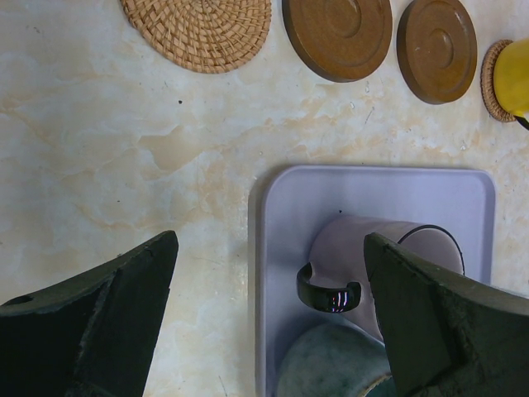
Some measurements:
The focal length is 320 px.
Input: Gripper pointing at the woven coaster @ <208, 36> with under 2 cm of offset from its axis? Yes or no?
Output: no
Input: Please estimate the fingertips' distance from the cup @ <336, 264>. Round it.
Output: 10 cm
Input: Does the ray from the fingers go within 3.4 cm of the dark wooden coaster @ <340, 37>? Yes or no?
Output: no
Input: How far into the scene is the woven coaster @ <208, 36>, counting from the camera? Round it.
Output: 22 cm
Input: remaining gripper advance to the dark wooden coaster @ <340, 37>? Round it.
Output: 20 cm
